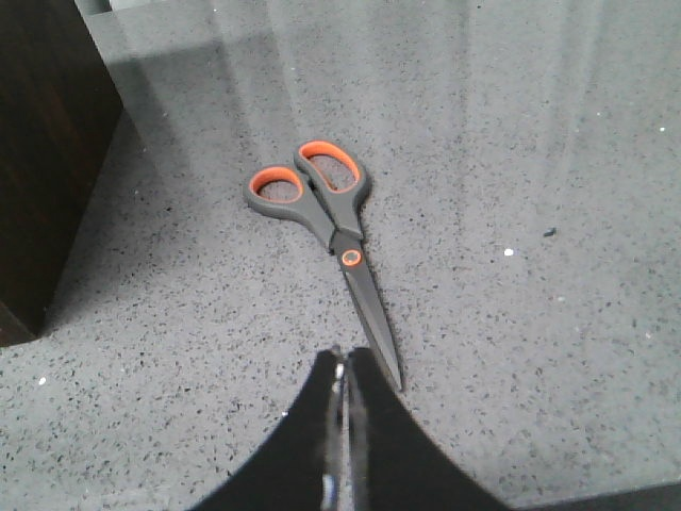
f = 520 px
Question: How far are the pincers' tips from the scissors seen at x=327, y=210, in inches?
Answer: Distance from the claw tips to the scissors seen at x=327, y=210 is estimated at 8.5 in.

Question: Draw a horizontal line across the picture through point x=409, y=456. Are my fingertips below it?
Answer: No.

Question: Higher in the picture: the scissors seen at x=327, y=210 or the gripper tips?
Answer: In the picture, the scissors seen at x=327, y=210 appears higher than the gripper tips.

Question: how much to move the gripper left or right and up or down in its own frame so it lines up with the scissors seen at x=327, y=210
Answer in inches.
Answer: To center the scissors seen at x=327, y=210 on the tool axis, the gripper moves 0.3 in to the left and 0.9 in down.

